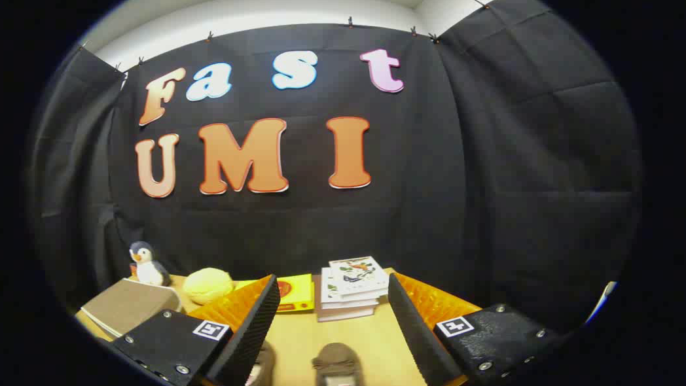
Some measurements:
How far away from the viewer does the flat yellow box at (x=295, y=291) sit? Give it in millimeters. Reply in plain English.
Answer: The distance from the camera to the flat yellow box at (x=295, y=291) is 528 millimeters.
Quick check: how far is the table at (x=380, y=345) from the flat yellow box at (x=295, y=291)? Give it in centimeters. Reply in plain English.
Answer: The distance from the table at (x=380, y=345) to the flat yellow box at (x=295, y=291) is 28.6 centimeters.
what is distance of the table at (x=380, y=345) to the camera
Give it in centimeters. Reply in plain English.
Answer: From the viewpoint of this photo, the table at (x=380, y=345) is 35.9 centimeters away.
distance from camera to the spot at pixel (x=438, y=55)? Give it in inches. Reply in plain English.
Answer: The camera sees the spot at pixel (x=438, y=55) at a depth of 30.8 inches.
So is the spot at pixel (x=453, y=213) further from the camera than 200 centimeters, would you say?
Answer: no
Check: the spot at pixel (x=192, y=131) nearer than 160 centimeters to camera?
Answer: yes
